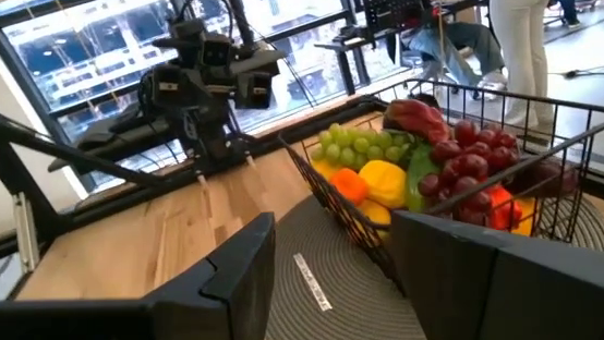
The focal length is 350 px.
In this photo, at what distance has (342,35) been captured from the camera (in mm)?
2675

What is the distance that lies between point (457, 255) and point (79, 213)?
32.23 inches

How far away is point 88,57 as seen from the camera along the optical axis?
318.4 centimetres

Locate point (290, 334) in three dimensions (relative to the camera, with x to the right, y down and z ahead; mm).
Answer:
(-11, 154, 334)

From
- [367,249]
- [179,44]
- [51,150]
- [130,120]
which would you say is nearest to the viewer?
[367,249]

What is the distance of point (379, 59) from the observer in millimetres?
3450

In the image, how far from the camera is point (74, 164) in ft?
2.241

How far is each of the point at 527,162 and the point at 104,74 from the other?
3.730 m

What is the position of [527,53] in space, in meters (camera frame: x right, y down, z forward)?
(1.299, -0.670, 2.008)

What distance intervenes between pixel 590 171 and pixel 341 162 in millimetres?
273

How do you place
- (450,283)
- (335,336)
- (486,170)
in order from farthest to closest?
(335,336)
(486,170)
(450,283)

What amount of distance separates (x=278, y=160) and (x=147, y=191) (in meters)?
0.280

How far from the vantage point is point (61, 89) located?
318.4 centimetres

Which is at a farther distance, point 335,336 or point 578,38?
point 578,38

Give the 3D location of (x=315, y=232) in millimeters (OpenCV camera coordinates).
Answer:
(18, 81, 462)

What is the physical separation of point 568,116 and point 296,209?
2.362m

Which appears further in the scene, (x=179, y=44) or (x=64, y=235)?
(x=64, y=235)

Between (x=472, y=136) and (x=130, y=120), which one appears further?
(x=130, y=120)

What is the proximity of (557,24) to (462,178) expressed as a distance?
4869 millimetres

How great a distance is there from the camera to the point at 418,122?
0.386 m

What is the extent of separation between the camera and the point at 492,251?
0.063m

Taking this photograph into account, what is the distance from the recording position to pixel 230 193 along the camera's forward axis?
0.643 metres

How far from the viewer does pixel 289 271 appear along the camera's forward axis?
410 mm
